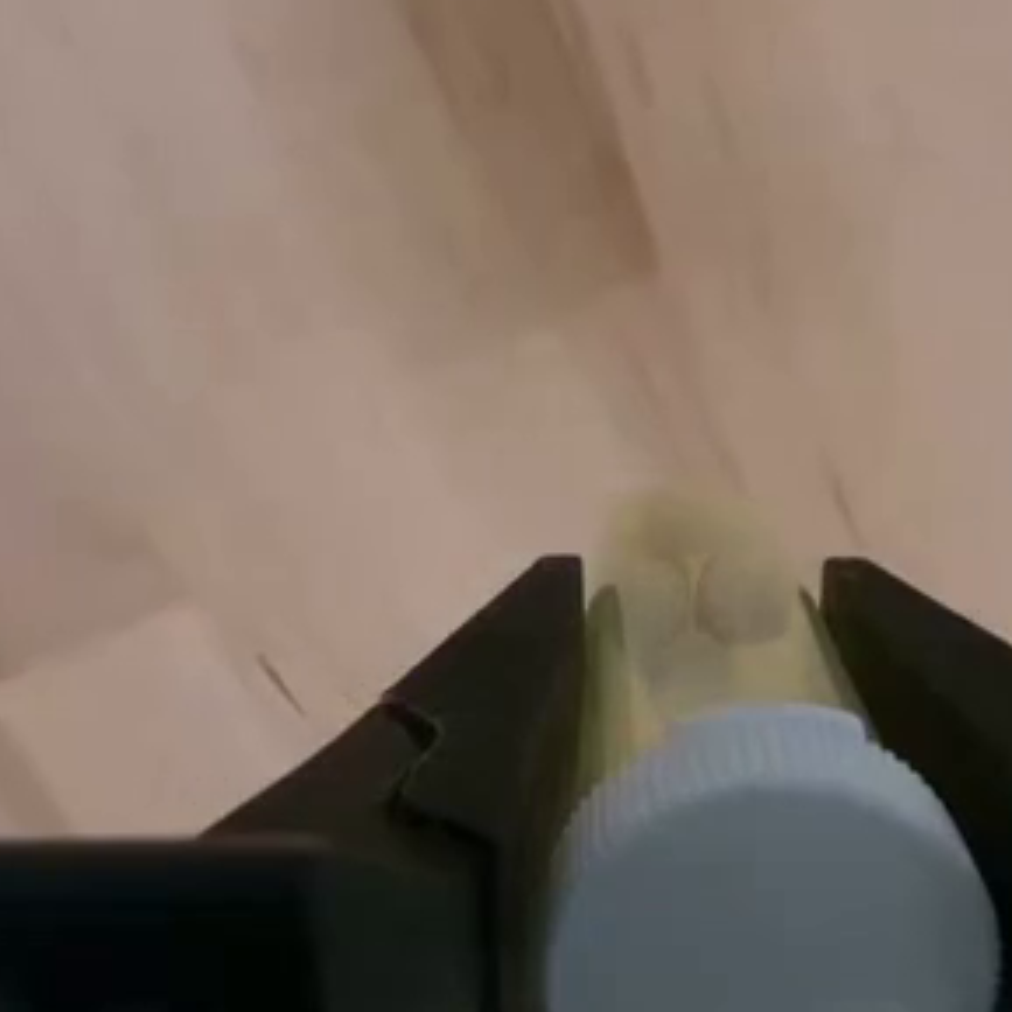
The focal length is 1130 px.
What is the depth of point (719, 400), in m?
0.184
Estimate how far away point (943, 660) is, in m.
0.082
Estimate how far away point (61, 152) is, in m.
0.165
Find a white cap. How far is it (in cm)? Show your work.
Location: (768, 884)
Edges: (558, 866), (971, 866)
Size in the image = 971 − 558 = 413 px
Physical size ≈ 2.3 cm
Depth = focal length × physical size / size in the image = 1130 × 2.3 / 413 = 6.3 cm
